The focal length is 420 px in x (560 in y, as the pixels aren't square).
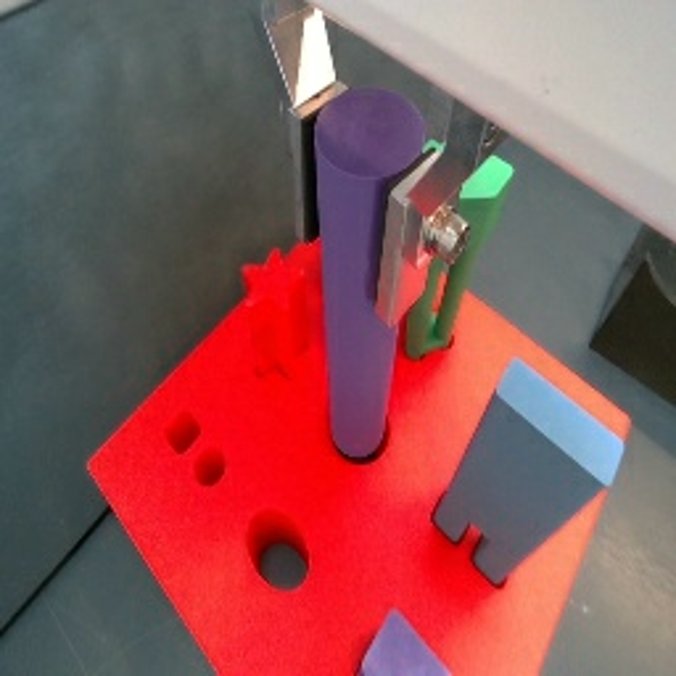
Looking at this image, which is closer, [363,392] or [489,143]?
[489,143]

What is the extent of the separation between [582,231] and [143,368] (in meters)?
0.39

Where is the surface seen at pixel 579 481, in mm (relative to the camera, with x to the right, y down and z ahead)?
(81, 34, 132)

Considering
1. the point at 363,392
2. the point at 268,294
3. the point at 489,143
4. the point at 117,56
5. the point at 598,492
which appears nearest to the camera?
the point at 489,143

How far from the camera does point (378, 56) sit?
39.5cm

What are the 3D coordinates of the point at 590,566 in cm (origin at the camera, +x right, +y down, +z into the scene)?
(16.3, 10.6, 25.6)

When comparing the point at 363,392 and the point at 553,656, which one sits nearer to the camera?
the point at 363,392

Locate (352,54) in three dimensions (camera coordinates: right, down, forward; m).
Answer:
(0.021, -0.198, 0.377)

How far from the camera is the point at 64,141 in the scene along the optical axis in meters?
0.25

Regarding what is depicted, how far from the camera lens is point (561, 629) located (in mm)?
241

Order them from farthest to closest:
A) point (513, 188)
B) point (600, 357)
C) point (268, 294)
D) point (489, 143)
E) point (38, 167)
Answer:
point (513, 188), point (600, 357), point (38, 167), point (268, 294), point (489, 143)

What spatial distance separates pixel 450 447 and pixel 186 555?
151 mm

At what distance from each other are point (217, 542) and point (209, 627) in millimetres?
30

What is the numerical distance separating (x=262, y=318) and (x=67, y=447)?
142mm

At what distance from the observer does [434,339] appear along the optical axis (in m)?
0.26

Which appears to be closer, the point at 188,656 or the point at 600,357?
the point at 188,656

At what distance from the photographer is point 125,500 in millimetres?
224

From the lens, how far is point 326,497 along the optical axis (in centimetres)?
22.6

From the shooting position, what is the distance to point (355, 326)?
163 millimetres

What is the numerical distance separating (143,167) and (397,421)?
0.21 m

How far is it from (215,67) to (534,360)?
0.27 m

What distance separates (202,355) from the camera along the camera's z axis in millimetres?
267

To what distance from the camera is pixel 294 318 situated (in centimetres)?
24.0
